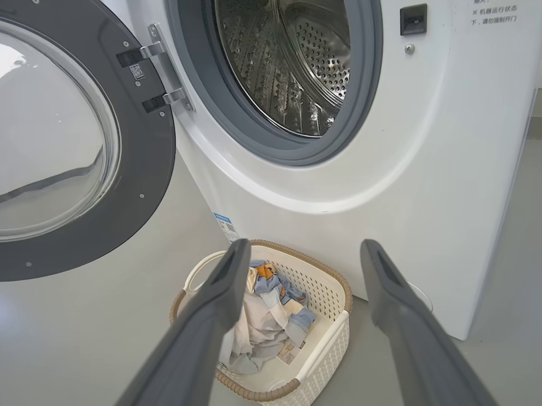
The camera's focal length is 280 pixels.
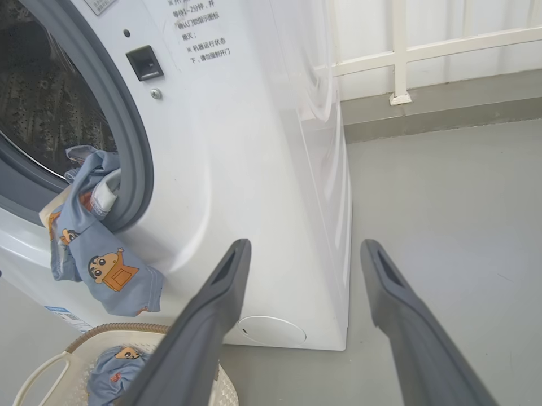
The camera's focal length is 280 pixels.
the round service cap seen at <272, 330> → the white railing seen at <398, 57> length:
85 cm
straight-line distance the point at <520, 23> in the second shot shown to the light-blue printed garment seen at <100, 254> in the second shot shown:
116 cm
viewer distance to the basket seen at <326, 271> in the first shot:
44 cm
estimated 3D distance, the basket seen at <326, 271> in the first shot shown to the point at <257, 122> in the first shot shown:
29 cm
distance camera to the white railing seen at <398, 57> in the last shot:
81 cm
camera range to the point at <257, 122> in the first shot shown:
50 cm
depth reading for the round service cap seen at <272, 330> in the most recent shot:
41 cm
